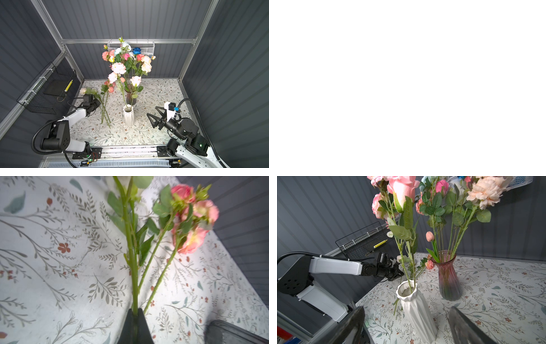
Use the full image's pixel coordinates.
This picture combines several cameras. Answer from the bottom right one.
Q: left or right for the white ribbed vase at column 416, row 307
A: right
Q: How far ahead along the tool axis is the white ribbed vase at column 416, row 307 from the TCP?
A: 4.9 inches
